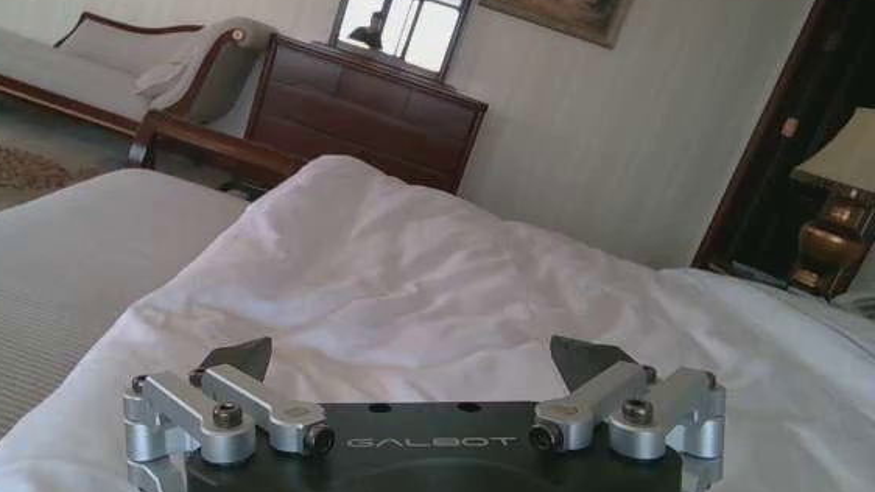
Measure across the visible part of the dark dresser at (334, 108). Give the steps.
Actual size ≈ 112.4 cm
Edges: (259, 86), (470, 148)
Apparent size = sqrt((470 - 259)^2 + (148 - 86)^2) = 220 px
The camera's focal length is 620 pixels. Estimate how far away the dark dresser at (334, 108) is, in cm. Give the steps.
Distance from the camera = focal length * actual size / apparent size = 620 * 112.4 / 220 = 316.8 cm
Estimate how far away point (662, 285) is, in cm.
148.3
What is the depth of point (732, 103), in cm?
352.8
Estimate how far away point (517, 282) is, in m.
1.065
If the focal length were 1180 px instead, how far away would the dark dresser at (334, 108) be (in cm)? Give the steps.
Distance from the camera = focal length * actual size / apparent size = 1180 * 112.4 / 220 = 602.9 cm
